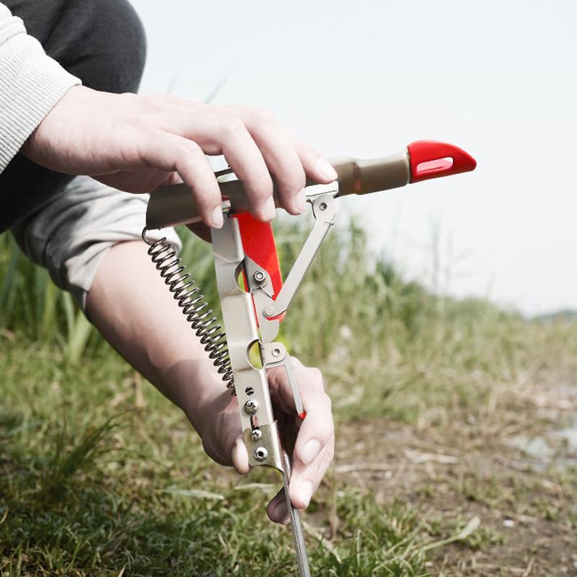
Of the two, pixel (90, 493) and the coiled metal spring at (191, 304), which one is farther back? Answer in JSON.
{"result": "pixel (90, 493)"}
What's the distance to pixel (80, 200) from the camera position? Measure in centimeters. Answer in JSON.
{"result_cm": 81.6}
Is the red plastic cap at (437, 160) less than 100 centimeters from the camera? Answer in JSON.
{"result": true}
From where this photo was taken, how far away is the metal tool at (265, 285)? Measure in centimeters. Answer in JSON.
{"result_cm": 58.5}
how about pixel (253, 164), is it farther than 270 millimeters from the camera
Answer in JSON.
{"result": true}
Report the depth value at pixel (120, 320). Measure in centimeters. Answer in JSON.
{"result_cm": 74.6}
